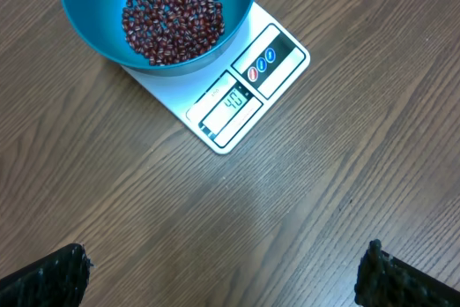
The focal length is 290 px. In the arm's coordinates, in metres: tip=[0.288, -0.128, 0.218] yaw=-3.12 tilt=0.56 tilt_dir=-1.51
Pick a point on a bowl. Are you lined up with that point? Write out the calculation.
Bowl: at (157, 36)
Where the gripper would land: (231, 211)
Offset right in the picture ≈ -0.076 m
Offset up in the picture ≈ 0.179 m
Picture right, in the arm's axes = (cos(yaw), sin(yaw)) = (cos(-3.12), sin(-3.12)) = (-1.000, -0.022)
Picture up, in the arm's axes = (-sin(yaw), cos(yaw)) = (0.022, -1.000)
Move = offset right × picture right + offset up × picture up = -0.076 × (-1.000, -0.022) + 0.179 × (0.022, -1.000) = (0.080, -0.177) m
Target = tip + move = (0.288, -0.128) + (0.080, -0.177) = (0.368, -0.305) m
Length of the move = √(0.080² + (-0.177)²) = 0.194 m
Lined up (within 0.02 m)? 0.194 ≥ 0.02, so no
